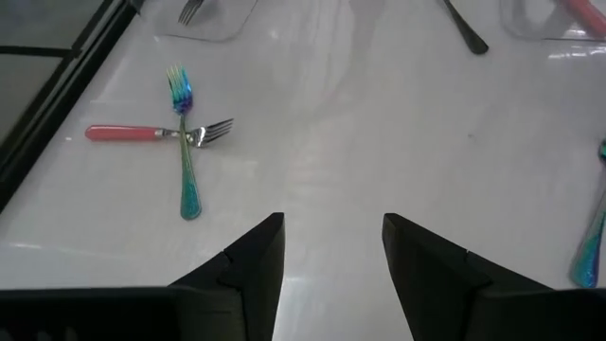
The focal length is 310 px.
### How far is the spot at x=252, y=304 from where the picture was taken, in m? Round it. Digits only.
0.07

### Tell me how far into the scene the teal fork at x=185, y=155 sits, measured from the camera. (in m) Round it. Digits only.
0.29

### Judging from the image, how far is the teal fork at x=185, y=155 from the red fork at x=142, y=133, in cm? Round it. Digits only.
5

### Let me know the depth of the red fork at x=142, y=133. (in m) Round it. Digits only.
0.29

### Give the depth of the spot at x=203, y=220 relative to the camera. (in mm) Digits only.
277

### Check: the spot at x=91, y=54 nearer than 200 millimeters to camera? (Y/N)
N

